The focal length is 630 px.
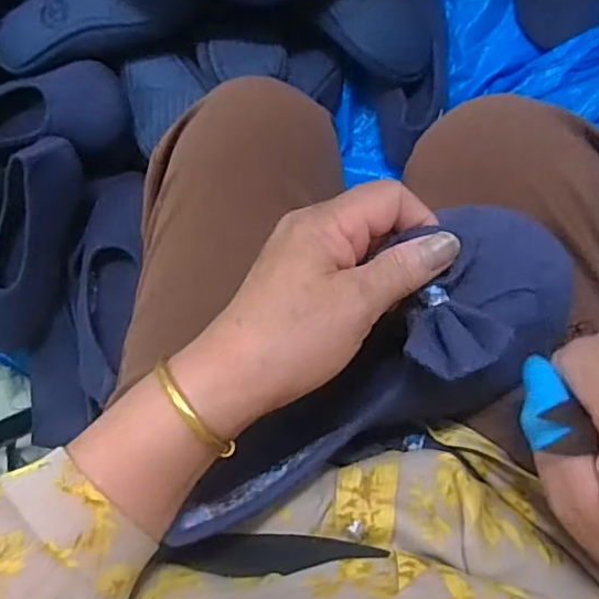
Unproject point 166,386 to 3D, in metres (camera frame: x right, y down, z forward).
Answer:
(-0.055, 0.036, 0.264)

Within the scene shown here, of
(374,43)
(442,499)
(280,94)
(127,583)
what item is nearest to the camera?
(127,583)

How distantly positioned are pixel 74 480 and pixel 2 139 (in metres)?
0.607

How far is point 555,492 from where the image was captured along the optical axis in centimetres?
25.8

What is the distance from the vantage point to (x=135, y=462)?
0.257m

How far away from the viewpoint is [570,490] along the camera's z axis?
25.3cm

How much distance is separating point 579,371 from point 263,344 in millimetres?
130

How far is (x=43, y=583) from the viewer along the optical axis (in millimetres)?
241

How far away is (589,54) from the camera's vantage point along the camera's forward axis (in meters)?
0.703

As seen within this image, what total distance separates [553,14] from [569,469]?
0.651m

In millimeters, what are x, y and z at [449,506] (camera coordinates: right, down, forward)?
(73, 100, 308)

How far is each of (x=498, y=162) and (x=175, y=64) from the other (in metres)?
0.478

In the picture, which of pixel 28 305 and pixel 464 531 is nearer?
pixel 464 531

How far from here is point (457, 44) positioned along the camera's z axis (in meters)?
0.764

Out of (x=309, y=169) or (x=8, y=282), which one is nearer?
(x=309, y=169)

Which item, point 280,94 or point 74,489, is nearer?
point 74,489

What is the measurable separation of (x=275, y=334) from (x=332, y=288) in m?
0.030

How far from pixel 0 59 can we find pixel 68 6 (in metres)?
0.109

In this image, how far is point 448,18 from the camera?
0.762 m

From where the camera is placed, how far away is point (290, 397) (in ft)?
0.869

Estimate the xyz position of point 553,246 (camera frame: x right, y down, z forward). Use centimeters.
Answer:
(12.4, -2.6, 30.2)

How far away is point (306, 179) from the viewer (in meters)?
0.372

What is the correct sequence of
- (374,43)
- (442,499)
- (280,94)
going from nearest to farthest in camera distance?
(442,499)
(280,94)
(374,43)
